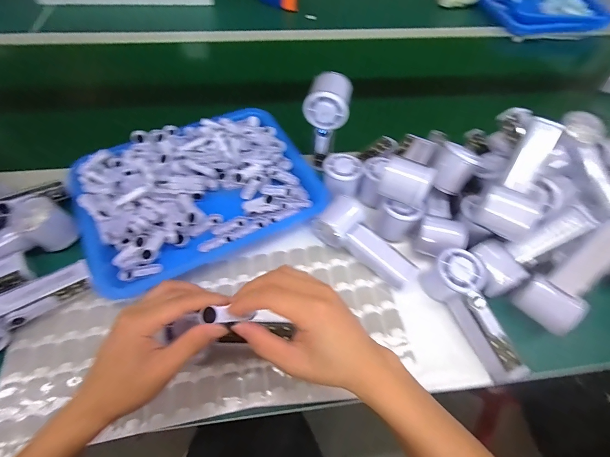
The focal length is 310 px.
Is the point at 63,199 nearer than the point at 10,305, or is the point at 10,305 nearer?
the point at 10,305

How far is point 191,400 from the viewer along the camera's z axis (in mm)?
351

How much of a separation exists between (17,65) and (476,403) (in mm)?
1379

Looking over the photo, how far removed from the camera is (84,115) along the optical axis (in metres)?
0.840

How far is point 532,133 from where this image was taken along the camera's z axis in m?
0.394

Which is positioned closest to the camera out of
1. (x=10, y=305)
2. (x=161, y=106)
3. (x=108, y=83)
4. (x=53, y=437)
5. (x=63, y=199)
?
(x=53, y=437)

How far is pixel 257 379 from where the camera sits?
366 mm

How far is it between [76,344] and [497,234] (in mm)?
545

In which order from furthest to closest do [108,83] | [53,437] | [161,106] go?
[161,106] → [108,83] → [53,437]

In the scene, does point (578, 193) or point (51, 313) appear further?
point (578, 193)

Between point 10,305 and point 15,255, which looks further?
point 15,255

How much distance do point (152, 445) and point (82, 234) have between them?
2.334ft

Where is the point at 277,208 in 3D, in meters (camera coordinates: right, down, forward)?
(-0.043, -0.031, 0.485)

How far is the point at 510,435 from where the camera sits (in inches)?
32.37

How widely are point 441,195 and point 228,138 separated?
1.162 feet

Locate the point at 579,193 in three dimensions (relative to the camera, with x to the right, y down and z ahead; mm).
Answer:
(381, -48, 434)

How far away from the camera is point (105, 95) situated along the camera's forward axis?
2.866 feet

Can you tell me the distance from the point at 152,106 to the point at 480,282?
1082 mm

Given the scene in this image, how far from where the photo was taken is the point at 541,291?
15.01 inches

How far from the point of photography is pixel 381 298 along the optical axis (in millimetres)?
426

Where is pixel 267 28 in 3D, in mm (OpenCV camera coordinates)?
(-109, -590, 920)

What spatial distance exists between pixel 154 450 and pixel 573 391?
974mm

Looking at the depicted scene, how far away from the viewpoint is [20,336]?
372mm
